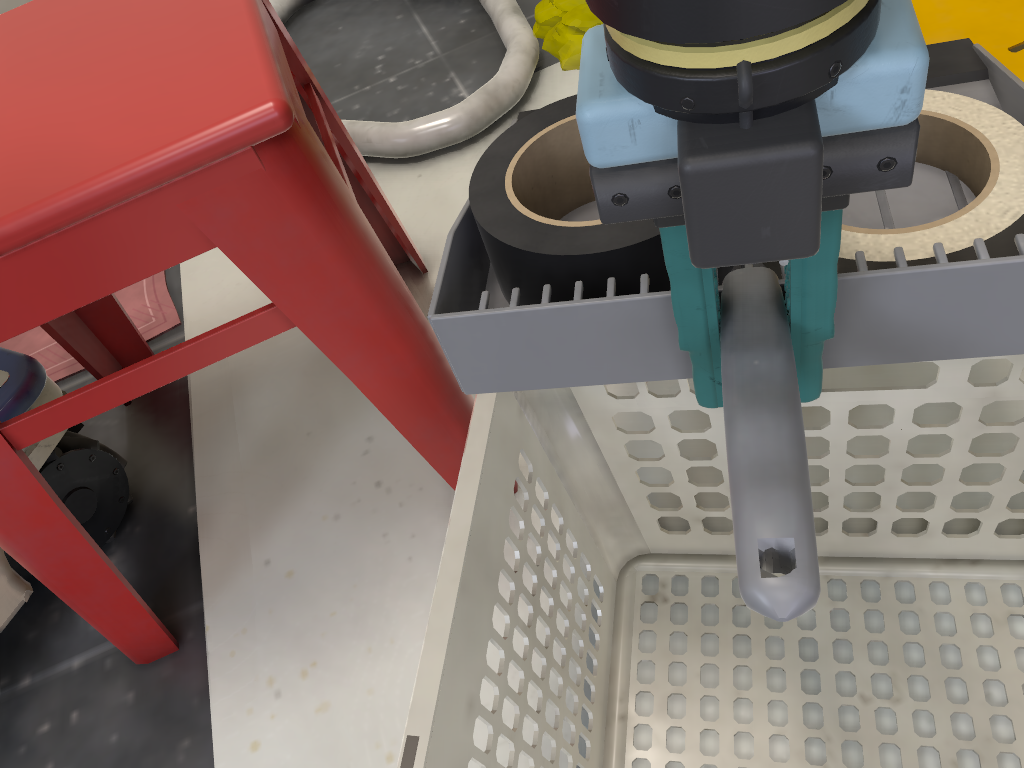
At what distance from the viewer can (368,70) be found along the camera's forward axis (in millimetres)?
1024

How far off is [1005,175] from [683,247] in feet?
0.53

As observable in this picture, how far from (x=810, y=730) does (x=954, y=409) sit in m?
0.23

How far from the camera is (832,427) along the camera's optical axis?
43.1 cm

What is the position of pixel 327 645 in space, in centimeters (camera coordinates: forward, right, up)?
(55.1, -12.3, -17.4)

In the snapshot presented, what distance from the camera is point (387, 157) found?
882mm

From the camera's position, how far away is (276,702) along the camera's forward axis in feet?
1.76

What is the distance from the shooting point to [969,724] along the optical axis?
429 millimetres

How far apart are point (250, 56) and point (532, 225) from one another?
6.57 inches

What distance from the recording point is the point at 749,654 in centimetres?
47.9

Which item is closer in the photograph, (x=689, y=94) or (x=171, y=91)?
(x=689, y=94)

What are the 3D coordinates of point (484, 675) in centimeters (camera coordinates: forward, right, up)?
(36.0, -1.2, -12.6)

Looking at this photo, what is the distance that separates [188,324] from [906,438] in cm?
64.3

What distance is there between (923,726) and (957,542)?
103mm

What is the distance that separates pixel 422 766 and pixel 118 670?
369 millimetres

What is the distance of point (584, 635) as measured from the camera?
46.4 cm

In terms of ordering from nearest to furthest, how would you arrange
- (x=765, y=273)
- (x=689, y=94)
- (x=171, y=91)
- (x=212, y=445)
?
(x=689, y=94) → (x=765, y=273) → (x=171, y=91) → (x=212, y=445)

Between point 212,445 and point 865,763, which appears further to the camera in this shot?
point 212,445

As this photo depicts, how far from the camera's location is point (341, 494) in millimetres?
626

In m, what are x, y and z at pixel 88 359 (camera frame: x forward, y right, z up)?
(0.695, -0.355, 0.021)

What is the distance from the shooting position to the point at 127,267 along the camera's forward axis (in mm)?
388

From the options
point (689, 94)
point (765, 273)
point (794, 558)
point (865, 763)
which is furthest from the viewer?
point (865, 763)

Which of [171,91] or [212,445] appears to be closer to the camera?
[171,91]
